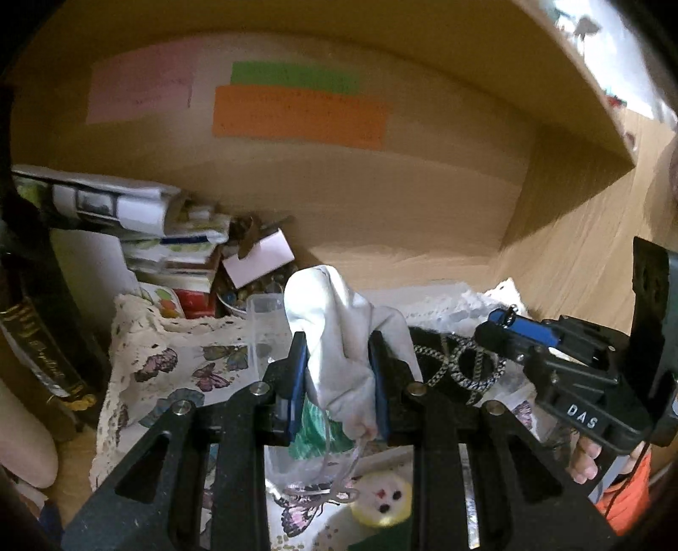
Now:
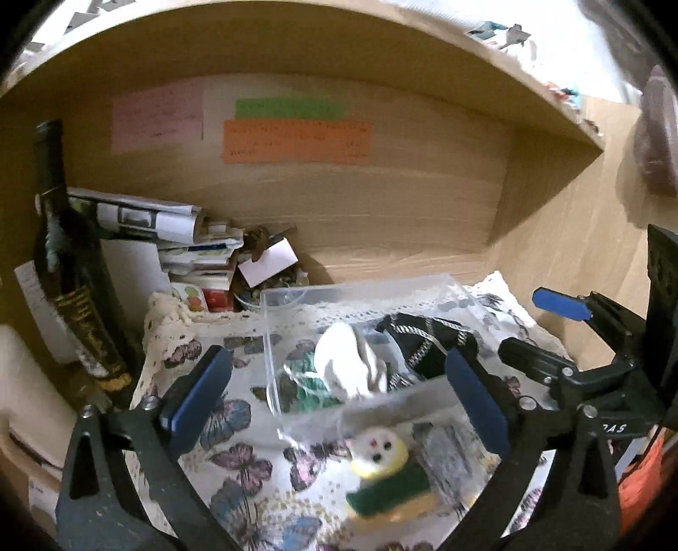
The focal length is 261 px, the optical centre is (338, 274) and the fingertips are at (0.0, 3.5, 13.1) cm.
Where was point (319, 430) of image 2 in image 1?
[316, 468]
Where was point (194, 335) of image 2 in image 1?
[169, 344]
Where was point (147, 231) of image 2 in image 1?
[109, 219]
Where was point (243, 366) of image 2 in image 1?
[225, 385]
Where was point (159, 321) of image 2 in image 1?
[128, 327]
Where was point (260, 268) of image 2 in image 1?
[248, 266]
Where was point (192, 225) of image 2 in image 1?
[162, 213]
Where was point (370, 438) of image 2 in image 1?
[378, 488]
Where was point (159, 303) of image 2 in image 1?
[127, 306]
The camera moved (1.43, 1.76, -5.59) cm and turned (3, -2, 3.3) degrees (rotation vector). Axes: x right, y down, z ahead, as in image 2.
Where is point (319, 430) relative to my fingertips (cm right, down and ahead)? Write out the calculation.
Same point in image 1: (316, 468)
Lens distortion: too large to triangulate
Estimated depth ≈ 17.8 cm
Right of the camera ≈ -1.5 cm
Down from the camera ≈ 12.3 cm
Offset = (right, down, depth) − fingertips = (-1.5, 12.3, 17.8) − (0.0, 3.5, 13.1) = (-1.5, 8.8, 4.7) cm
Would closing now pinch that exact spot? no
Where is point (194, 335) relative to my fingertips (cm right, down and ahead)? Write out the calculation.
Same point in image 1: (169, 344)
Lens distortion: too large to triangulate
Estimated depth ≈ 27.2 cm
Right of the camera ≈ -17.2 cm
Down from the camera ≈ 7.4 cm
Offset = (right, down, depth) − fingertips = (-17.2, 7.4, 27.2) − (0.0, 3.5, 13.1) = (-17.2, 3.9, 14.1) cm
Would closing now pinch that exact spot? no
